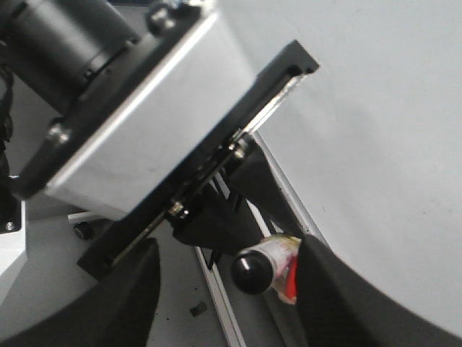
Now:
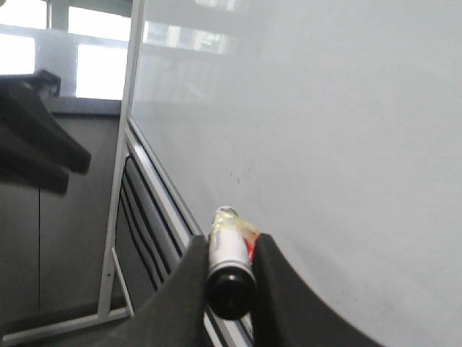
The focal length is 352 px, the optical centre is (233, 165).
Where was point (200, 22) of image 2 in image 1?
out of view
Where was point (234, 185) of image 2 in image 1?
hidden
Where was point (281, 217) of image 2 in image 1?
[355, 110]
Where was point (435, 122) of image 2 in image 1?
out of view
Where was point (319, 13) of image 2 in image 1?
out of view
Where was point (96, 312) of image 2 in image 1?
hidden
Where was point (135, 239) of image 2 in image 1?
hidden
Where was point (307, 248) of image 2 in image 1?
[386, 145]
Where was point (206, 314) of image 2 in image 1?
on the gripper
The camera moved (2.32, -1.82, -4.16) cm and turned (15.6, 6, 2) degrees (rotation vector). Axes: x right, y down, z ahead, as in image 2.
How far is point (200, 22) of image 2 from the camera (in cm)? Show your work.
Match in image 1: out of view, so can't triangulate
Depth by eye ≈ 51.1 cm
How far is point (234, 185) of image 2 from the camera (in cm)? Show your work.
Match in image 1: hidden, so can't triangulate
Depth by eye ≈ 43.7 cm
